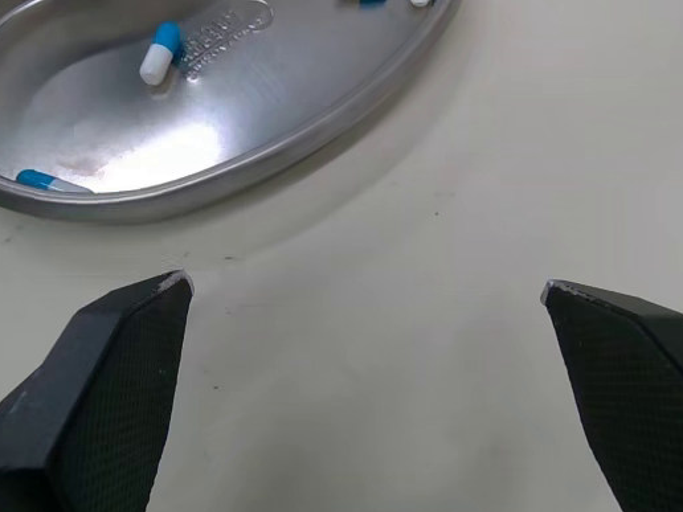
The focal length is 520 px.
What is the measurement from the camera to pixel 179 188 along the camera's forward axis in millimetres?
126

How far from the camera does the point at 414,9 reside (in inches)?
7.05

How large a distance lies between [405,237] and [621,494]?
3.34 inches

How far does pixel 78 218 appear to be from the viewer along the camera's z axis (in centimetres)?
12.4

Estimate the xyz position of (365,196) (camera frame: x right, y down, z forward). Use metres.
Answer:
(0.007, -0.017, 0.152)

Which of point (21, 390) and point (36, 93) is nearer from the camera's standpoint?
point (21, 390)

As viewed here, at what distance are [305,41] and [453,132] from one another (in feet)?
0.19

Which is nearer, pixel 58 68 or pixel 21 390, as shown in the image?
pixel 21 390

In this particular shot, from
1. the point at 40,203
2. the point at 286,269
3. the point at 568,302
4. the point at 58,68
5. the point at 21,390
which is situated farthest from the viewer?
the point at 58,68

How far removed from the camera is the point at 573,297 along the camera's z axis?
0.09m

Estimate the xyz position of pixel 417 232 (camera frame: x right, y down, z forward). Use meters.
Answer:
(0.022, -0.007, 0.149)

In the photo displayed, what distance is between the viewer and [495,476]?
112 mm

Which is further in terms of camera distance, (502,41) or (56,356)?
(502,41)

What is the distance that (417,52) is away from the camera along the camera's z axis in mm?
149

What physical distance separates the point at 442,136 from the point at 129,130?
0.10 metres

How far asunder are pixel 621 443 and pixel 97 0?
19.4cm

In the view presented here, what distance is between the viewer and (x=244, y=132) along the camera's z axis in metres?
0.16

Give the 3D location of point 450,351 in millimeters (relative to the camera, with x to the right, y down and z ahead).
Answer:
(28, 24, 132)

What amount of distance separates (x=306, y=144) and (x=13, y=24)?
0.11 metres

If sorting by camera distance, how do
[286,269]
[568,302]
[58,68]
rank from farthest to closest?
1. [58,68]
2. [286,269]
3. [568,302]

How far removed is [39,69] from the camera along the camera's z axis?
161 mm

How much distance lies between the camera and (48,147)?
0.15 m

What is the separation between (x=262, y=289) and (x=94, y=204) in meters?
0.05
